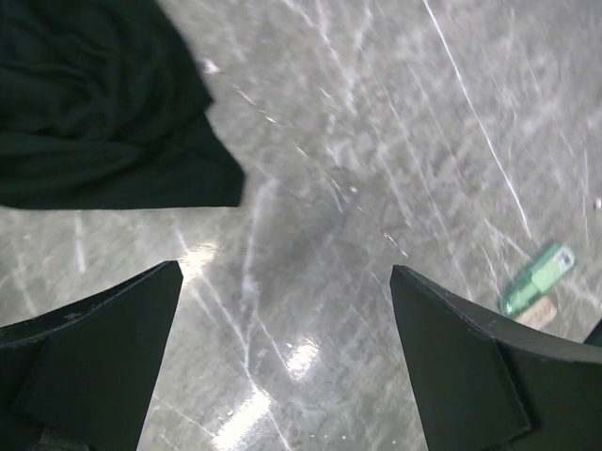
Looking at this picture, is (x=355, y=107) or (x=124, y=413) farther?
(x=355, y=107)

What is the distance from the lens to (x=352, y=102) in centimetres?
32.7

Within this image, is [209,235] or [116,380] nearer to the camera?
[116,380]

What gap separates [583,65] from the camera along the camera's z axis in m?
0.363

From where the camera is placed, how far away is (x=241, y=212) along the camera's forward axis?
1.007 ft

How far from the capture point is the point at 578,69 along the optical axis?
36.2cm

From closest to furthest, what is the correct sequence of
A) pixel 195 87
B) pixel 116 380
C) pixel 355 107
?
pixel 116 380
pixel 195 87
pixel 355 107

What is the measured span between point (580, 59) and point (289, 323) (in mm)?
385

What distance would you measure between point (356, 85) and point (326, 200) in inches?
4.25

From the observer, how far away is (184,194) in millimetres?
291

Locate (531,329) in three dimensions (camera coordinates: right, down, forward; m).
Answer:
(0.053, 0.023, 0.084)

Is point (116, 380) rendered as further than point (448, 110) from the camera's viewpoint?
No

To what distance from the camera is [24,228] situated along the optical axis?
283 mm

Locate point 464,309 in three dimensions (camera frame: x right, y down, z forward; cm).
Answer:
(4.3, 2.1, 9.6)

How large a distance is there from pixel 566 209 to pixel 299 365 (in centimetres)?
29.1

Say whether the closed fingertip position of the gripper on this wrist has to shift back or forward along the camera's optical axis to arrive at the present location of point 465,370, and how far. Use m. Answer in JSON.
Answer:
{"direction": "back", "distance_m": 0.065}

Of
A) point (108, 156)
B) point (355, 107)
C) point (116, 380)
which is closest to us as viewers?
point (116, 380)

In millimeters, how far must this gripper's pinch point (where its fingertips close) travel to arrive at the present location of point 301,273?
162

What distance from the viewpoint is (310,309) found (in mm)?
309

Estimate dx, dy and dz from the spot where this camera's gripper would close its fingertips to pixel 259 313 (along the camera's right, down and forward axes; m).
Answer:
(-0.027, 0.053, 0.153)

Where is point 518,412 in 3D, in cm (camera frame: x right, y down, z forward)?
(3.8, 3.2, 6.3)

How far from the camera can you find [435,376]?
102 millimetres

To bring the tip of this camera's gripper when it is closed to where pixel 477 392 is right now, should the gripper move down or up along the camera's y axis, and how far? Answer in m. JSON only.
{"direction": "down", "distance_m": 0.018}

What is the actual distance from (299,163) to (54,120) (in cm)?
18.6

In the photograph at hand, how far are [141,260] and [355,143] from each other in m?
0.205

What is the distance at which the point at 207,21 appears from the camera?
12.41 inches

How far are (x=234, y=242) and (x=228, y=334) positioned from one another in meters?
0.074
